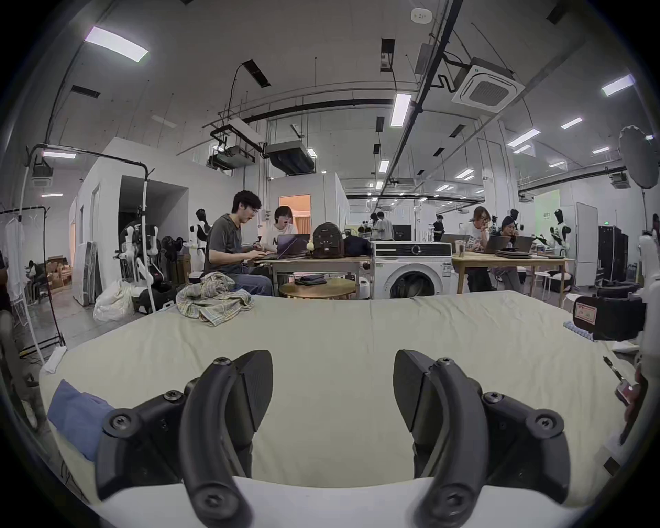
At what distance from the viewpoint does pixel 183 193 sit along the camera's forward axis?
3806mm

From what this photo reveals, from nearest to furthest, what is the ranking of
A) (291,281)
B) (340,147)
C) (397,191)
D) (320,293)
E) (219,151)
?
(320,293), (291,281), (219,151), (340,147), (397,191)

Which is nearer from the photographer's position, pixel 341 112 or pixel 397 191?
pixel 341 112

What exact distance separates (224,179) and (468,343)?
6.613 metres

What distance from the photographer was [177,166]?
3379 mm

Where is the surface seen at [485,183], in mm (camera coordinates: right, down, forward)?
(5221, -2722, 4868)

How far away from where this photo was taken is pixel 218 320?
638 millimetres

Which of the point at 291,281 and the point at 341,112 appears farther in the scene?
the point at 341,112

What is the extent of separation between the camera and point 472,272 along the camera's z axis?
183.9cm

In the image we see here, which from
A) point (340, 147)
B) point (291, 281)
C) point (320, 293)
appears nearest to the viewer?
point (320, 293)

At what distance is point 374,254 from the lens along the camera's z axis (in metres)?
1.342

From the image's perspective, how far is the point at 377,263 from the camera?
4.411 ft

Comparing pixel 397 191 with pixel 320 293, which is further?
pixel 397 191

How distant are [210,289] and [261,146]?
6164mm

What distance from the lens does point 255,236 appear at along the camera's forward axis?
5769 millimetres

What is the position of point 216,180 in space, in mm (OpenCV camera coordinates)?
(-3331, -2455, 4770)

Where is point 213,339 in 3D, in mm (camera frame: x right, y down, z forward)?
(-372, 238, 522)

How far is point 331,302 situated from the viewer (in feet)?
3.169

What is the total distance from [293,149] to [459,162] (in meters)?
6.424

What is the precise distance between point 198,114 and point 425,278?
729.1 cm

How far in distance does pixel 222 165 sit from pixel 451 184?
29.120 feet

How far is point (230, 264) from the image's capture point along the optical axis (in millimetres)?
1434

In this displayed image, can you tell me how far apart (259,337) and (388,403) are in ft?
1.430
